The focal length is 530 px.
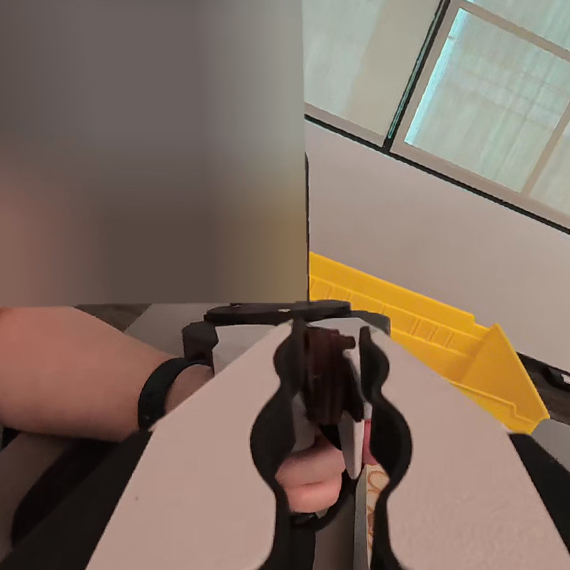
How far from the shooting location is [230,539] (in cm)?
7.1

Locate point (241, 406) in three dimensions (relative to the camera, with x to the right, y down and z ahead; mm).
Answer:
(-8, 24, 100)

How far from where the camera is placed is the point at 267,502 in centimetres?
7.7

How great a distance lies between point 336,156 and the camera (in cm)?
282.0

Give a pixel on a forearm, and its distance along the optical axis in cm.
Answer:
(37,370), 37.6 cm

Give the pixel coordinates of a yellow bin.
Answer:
(434,336)

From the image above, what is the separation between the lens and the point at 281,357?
11.8 cm

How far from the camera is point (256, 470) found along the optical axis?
3.27 inches

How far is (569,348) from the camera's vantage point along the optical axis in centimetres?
292.4

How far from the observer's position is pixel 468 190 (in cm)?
276.8

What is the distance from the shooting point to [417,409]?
96 millimetres
